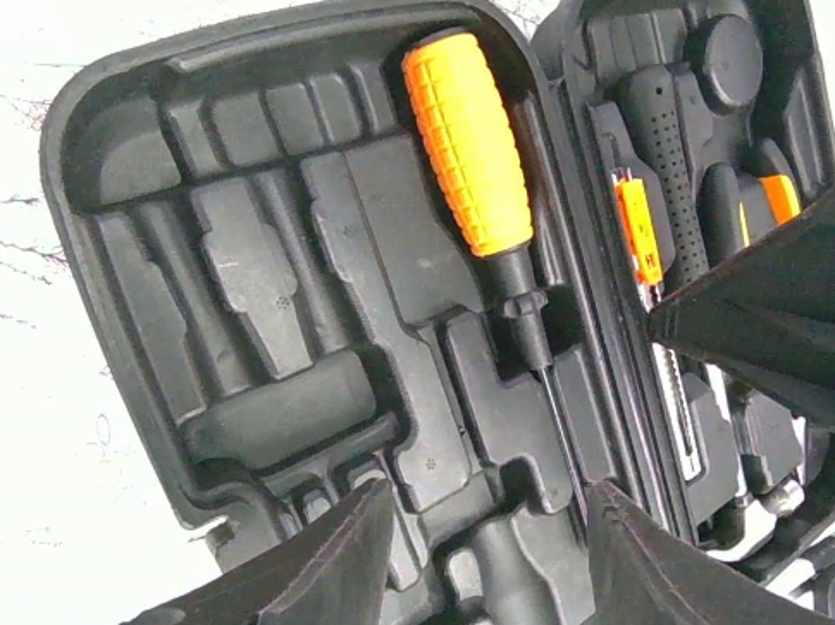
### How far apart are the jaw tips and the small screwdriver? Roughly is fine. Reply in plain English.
Straight-line range from the fingertips to the small screwdriver: 11 cm.

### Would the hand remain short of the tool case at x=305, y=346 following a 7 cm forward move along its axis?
Nope.

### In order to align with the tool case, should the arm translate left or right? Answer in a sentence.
With the gripper as reference, the tool case sits to the left.

